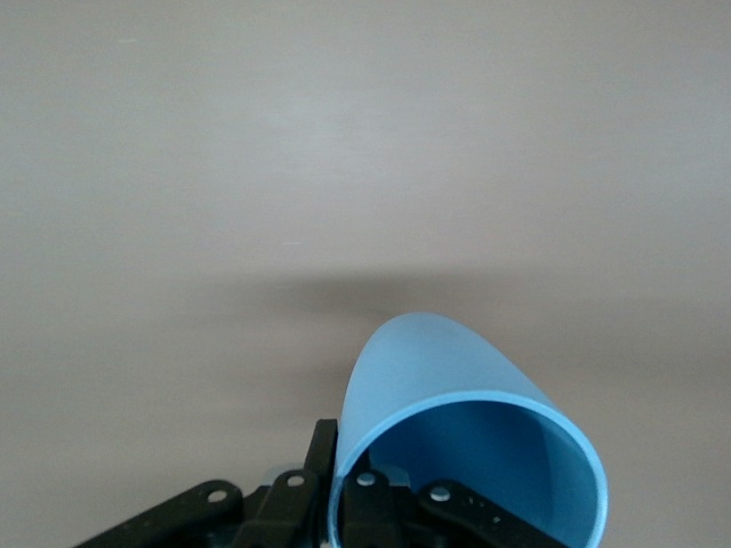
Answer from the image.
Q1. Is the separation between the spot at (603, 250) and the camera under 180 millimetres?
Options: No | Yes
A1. No

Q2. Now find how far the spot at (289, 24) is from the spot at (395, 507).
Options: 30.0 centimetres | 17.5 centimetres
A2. 30.0 centimetres

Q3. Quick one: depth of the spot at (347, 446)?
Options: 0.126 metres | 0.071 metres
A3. 0.126 metres

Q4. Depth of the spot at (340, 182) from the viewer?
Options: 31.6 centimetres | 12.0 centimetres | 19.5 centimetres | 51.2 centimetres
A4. 31.6 centimetres

